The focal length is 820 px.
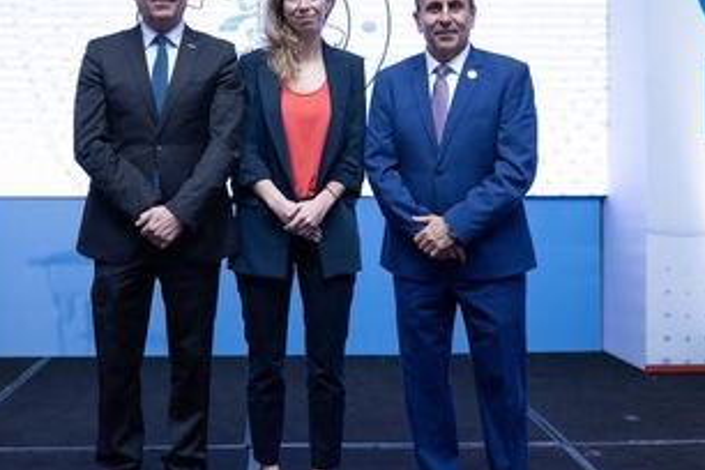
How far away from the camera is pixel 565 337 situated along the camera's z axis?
500 cm

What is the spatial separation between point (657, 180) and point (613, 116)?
1.63 feet

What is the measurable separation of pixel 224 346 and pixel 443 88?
2682 mm

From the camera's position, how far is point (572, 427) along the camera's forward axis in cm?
357

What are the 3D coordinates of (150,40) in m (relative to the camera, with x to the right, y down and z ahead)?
(-0.59, -0.57, 2.35)

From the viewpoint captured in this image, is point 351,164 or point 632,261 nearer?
point 351,164

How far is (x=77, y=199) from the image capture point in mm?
4506

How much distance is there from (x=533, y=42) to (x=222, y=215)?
2.94 m

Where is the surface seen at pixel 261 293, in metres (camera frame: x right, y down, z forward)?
(-0.27, 0.17, 2.38)

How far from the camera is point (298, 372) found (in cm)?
449

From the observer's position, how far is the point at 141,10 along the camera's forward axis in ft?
7.63

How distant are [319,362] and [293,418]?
124 centimetres

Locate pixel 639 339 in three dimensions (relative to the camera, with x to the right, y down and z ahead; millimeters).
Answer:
(1500, 549, 4634)

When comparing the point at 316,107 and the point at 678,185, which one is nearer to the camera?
the point at 316,107

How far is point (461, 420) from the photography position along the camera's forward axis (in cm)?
364

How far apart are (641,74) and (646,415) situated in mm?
1813

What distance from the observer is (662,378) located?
4480 mm

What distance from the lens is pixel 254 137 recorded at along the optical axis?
7.93 feet

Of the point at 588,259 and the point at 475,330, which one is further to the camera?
the point at 588,259

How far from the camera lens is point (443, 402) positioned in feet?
8.06

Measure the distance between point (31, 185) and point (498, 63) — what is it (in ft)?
9.92
